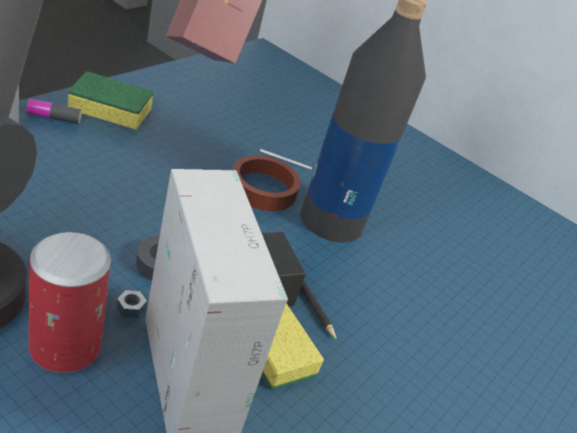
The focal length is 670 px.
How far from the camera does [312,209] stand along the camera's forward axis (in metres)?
0.867

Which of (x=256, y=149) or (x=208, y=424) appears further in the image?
(x=256, y=149)

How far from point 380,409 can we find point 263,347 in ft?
0.714

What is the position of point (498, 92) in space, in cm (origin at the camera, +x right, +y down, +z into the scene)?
(33.0, -19.5, 106.5)

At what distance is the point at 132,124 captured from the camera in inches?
37.66

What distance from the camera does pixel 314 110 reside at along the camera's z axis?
3.746ft

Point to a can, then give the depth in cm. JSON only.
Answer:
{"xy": [67, 301], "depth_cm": 55.9}

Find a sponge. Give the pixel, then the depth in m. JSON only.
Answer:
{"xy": [111, 100], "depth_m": 0.949}

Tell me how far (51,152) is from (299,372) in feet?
1.474

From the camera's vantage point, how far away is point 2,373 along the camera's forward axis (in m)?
0.605

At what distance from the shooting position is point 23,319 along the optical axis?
657mm

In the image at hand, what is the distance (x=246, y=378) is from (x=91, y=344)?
0.164m

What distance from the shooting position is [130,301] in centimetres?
70.6

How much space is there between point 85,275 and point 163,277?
77 millimetres

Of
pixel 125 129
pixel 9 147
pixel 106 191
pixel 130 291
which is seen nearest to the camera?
pixel 9 147

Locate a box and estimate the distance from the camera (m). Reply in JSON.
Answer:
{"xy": [210, 303], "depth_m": 0.469}

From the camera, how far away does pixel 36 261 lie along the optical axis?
555mm

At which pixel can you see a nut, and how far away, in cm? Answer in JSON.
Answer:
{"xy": [132, 299], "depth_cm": 70.5}

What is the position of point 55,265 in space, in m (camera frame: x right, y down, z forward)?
(-0.194, 0.041, 0.557)

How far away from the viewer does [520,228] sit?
3.316ft

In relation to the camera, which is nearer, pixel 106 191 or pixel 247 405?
pixel 247 405
